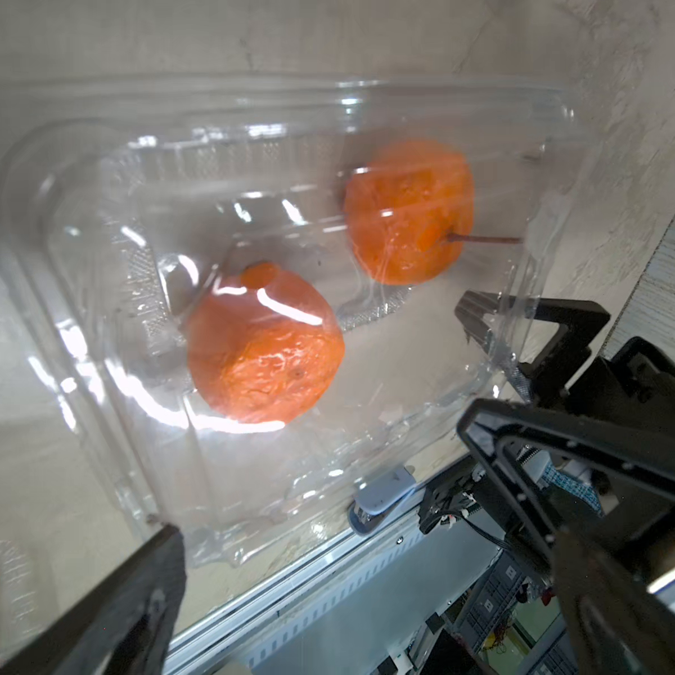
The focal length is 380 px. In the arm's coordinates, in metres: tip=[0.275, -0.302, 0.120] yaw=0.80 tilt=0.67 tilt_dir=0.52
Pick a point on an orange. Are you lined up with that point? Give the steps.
Orange: pixel (263, 331)
Going straight down, the gripper lands at: (257, 378)
Error right in the picture ~ 0.009 m
Error up in the picture ~ 0.010 m
Picture right, in the arm's axes = (cos(yaw), sin(yaw)) = (cos(0.80), sin(0.80)) = (0.697, 0.717)
Picture up, in the arm's axes = (-sin(yaw), cos(yaw)) = (-0.717, 0.697)
Move = error right * picture right + error up * picture up = 0.009 * (0.697, 0.717) + 0.010 * (-0.717, 0.697) = (-0.001, 0.013) m
Goal = tip + move = (0.275, -0.302) + (-0.001, 0.013) = (0.274, -0.289) m
Length of the move = sqrt((-0.001)**2 + 0.013**2) = 0.013 m
Lined up (within 0.02 m)? 0.013 < 0.02, so yes
